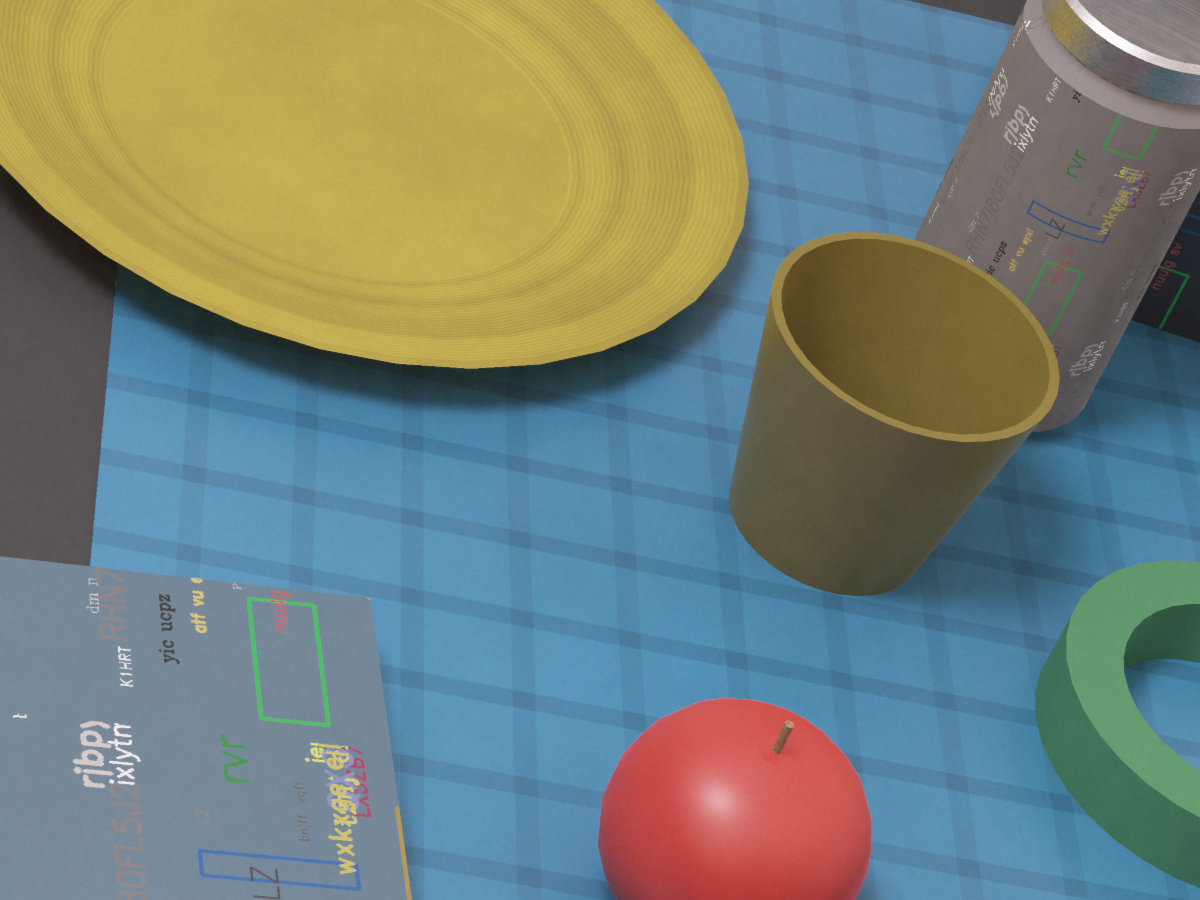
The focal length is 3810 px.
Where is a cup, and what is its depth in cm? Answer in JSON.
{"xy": [903, 361], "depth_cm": 113.7}
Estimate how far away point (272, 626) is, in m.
1.00
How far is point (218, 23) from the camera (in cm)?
121.7
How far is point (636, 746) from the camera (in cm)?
97.7
